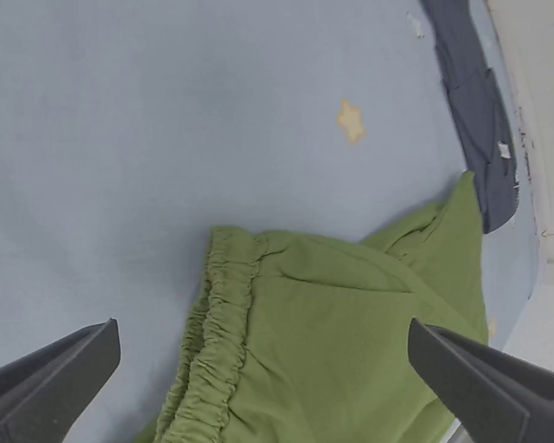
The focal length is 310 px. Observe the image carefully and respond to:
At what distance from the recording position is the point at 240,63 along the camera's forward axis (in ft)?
0.63

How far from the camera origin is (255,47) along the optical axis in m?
0.20

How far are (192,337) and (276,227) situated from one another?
0.09m

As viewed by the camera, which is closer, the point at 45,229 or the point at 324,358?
the point at 45,229

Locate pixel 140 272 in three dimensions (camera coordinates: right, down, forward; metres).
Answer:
(-0.069, 0.027, 0.153)

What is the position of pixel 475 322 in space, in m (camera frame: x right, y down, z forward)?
(0.262, 0.140, 0.375)

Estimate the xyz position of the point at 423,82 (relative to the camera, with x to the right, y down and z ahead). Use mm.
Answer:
(185, -168, 346)

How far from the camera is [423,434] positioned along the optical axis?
0.26 metres

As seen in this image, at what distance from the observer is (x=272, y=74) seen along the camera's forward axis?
20.7 cm

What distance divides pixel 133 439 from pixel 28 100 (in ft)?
0.60

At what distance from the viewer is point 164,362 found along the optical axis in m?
0.16

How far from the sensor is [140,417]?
14.9cm

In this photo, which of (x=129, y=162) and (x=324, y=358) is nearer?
(x=129, y=162)

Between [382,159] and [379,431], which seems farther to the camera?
[382,159]

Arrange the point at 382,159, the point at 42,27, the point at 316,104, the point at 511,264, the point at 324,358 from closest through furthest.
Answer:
the point at 42,27 < the point at 324,358 < the point at 316,104 < the point at 382,159 < the point at 511,264

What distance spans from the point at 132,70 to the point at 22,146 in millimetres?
70

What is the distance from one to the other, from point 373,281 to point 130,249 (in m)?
0.16

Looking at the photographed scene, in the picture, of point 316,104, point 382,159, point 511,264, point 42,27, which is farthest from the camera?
point 511,264

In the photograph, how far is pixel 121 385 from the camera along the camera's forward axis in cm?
14.4

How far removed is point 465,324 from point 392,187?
0.18 m

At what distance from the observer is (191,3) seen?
169 millimetres

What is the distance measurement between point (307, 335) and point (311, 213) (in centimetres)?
8.3

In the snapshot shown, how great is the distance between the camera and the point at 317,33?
0.774 feet
